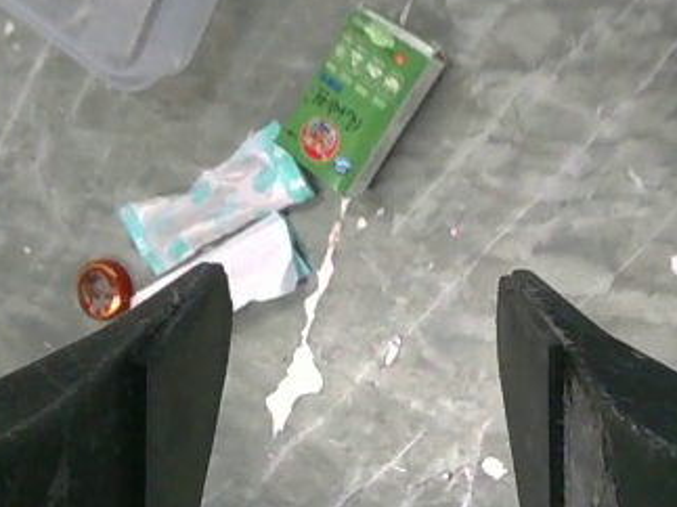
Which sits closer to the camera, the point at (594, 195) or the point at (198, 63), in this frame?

The point at (594, 195).

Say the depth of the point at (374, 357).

Around 12.0 inches.

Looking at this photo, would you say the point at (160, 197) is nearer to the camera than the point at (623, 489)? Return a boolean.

False

